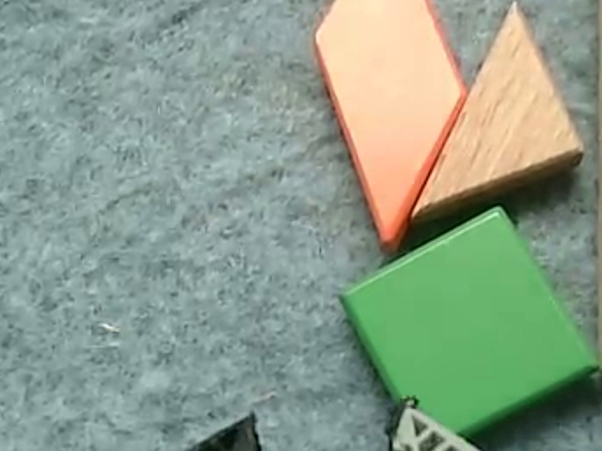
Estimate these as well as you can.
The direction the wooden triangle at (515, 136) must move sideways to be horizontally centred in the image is left.
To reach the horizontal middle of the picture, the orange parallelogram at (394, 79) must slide left.
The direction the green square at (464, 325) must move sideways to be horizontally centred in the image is left.
